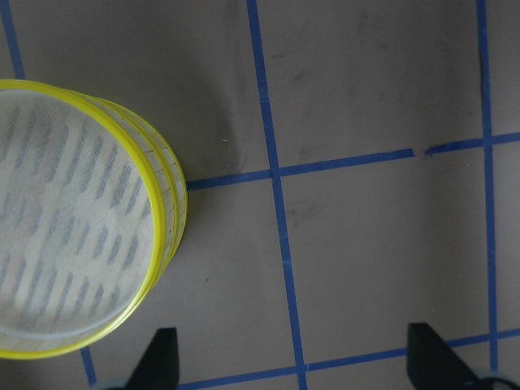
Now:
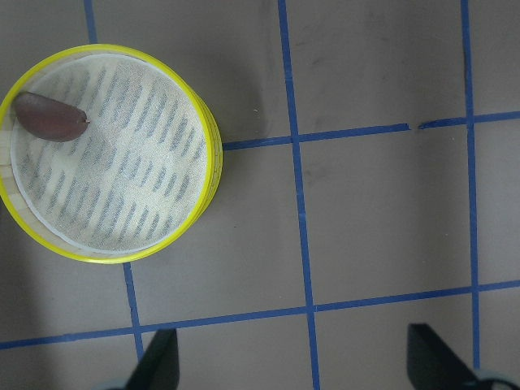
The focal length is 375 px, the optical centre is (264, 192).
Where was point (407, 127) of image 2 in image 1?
[412, 154]
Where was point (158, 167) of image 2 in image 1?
[96, 229]
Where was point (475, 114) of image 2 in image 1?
[494, 134]
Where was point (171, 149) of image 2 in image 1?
[111, 205]
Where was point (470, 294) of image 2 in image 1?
[487, 343]
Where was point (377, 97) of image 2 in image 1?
[374, 117]
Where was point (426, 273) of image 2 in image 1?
[437, 322]
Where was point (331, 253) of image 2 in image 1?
[323, 304]
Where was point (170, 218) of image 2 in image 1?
[117, 289]
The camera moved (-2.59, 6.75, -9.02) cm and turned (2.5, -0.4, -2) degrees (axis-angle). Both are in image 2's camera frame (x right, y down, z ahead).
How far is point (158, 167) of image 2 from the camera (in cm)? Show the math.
Match in image 1: (96, 229)
Lens distortion: small
Corrected for the turn = (96, 229) rotated by (-2.5, 0.4, 2) degrees = (97, 240)
Shift in y = 240 - 167 = 73 px
Pixels from centre = 240 - 192 = 48 px
Depth = (focal length * move down - pixels from centre * move ahead) / shift = (375 * 6.75 - 48 * (-9.02)) / 73 = (2531.25 - (-432.96)) / 73 = 2964.21 / 73 = 40.6 cm
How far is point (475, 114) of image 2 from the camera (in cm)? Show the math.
Match in image 1: (494, 134)
Lens distortion: small
Corrected for the turn = (494, 134) rotated by (-2.5, 0.4, 2) degrees = (498, 159)
Shift in y = 159 - 114 = 45 px
Pixels from centre = 159 - 192 = -33 px
Depth = (focal length * move down - pixels from centre * move ahead) / shift = (375 * 6.75 - (-33) * (-9.02)) / 45 = (2531.25 - 297.66) / 45 = 2233.59 / 45 = 49.6 cm
